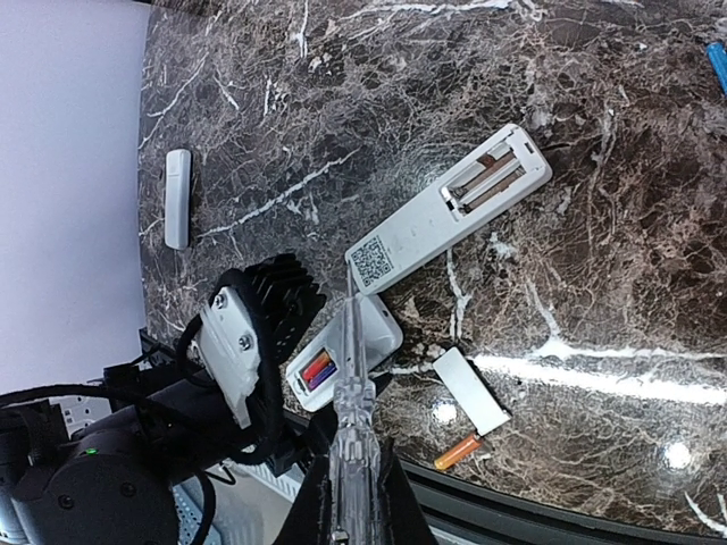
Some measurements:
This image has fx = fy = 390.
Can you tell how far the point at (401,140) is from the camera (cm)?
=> The depth is 25.9 cm.
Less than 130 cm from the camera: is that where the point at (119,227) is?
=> Yes
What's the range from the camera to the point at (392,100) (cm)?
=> 26.0 cm.
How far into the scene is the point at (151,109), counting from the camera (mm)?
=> The camera is 571 mm from the point at (151,109).
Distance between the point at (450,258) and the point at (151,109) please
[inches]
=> That's roughly 23.3 in.
